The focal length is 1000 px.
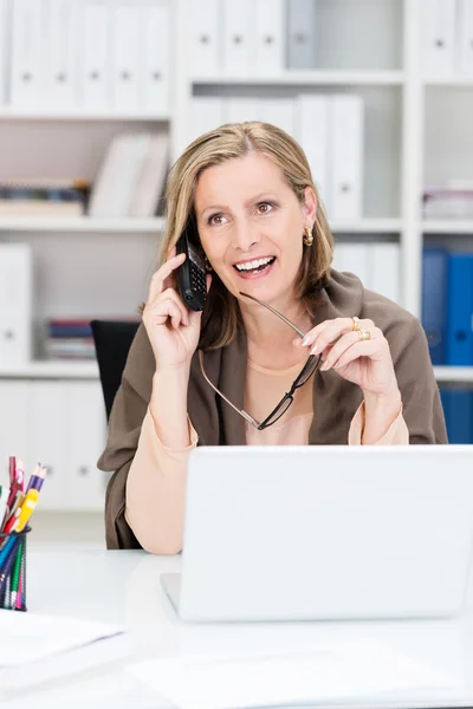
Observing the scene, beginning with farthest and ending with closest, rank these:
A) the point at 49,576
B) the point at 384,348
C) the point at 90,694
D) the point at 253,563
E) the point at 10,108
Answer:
the point at 10,108 > the point at 384,348 > the point at 49,576 > the point at 253,563 > the point at 90,694

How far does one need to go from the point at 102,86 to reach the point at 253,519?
222 centimetres

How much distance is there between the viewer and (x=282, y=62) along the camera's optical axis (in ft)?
9.51

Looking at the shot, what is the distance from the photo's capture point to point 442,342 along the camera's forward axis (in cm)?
293

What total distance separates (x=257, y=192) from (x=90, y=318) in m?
1.62

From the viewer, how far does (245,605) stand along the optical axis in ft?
3.22

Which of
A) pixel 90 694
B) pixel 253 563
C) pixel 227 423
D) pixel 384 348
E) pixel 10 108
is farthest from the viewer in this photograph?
pixel 10 108

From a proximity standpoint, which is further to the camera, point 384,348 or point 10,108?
point 10,108

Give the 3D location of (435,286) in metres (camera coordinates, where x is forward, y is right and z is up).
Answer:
(2.93, 0.58, 0.20)

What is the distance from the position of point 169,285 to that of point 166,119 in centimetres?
148

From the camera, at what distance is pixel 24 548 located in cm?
103

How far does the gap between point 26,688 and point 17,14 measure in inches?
97.0

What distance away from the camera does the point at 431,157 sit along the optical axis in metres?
3.19

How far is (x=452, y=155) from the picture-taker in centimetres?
319

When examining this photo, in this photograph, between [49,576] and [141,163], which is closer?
[49,576]

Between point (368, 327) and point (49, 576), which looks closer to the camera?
point (49, 576)

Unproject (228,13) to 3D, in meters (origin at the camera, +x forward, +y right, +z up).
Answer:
(2.86, -0.02, 0.97)

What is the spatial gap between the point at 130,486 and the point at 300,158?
631mm

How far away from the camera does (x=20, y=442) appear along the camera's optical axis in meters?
2.96

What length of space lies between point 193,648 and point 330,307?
2.87 feet

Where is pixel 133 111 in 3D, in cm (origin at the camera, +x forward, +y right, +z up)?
(292, -30, 71)

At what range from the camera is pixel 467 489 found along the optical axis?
38.1 inches

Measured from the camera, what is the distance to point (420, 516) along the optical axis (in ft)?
3.16
